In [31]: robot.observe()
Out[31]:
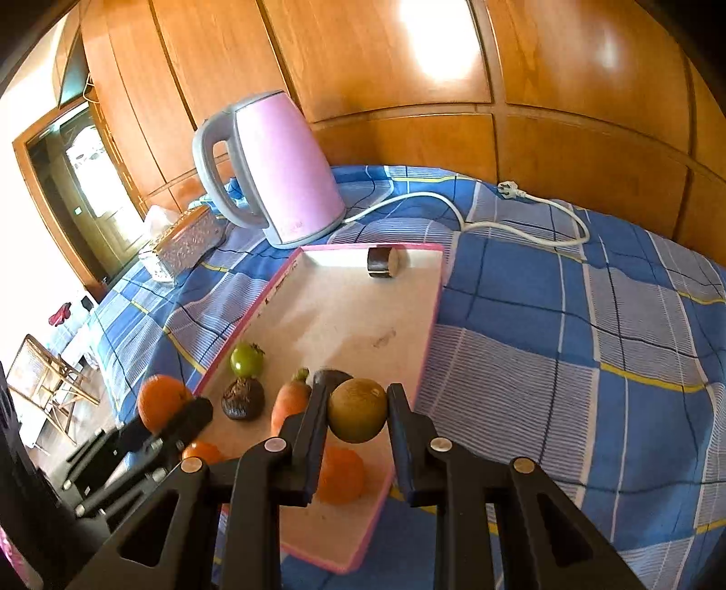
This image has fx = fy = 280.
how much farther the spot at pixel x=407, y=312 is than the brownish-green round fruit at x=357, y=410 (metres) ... 0.161
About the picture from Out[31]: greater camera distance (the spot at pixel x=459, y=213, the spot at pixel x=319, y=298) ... spot at pixel x=459, y=213
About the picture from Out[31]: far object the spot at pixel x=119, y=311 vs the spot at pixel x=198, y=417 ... spot at pixel x=119, y=311
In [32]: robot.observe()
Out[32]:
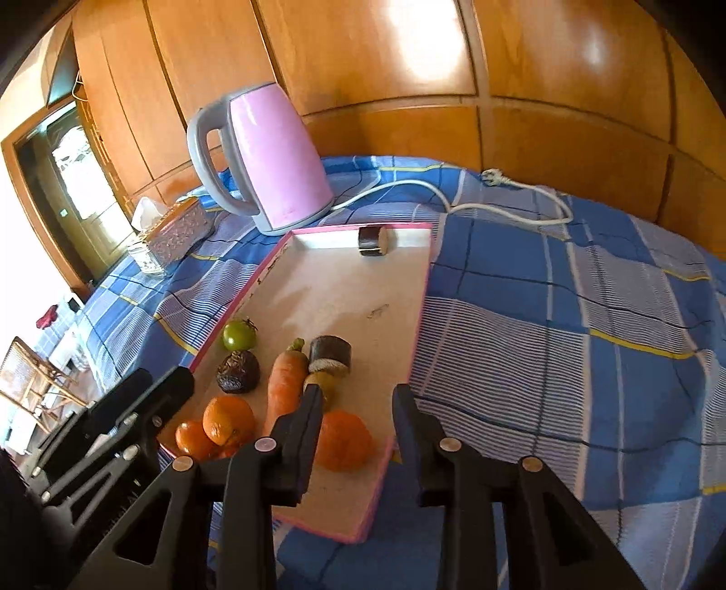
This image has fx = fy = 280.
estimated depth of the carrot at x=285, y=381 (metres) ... 0.189
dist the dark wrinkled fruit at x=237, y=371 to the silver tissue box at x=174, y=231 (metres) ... 0.409
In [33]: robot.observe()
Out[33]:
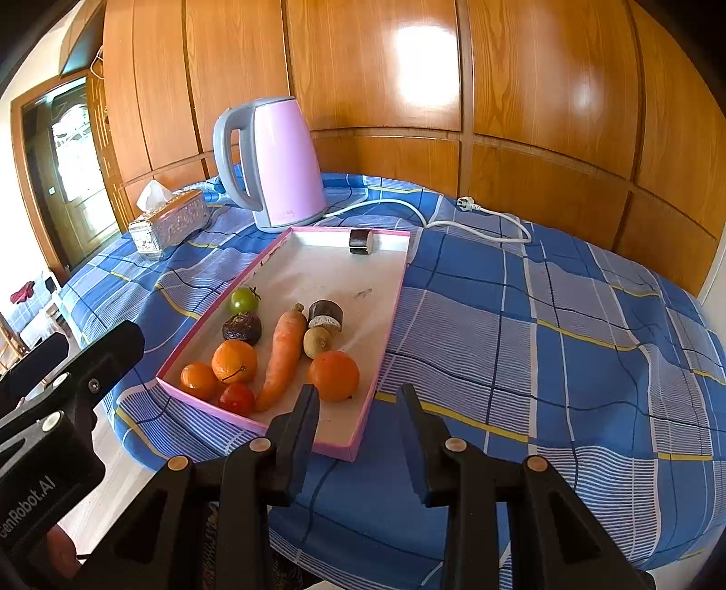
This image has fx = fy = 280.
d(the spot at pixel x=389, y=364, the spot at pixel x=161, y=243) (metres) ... 0.509
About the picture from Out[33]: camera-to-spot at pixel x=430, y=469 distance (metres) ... 0.069
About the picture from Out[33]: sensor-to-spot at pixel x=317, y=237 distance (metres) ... 0.399
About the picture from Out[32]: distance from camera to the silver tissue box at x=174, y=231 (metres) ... 0.445
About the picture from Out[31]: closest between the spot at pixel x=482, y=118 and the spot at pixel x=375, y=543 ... spot at pixel x=375, y=543
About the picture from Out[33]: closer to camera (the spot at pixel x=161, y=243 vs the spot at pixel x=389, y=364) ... spot at pixel x=389, y=364
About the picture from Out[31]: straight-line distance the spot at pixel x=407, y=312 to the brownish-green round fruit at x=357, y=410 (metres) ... 0.172
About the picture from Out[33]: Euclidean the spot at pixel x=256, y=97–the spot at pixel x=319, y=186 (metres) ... 0.369
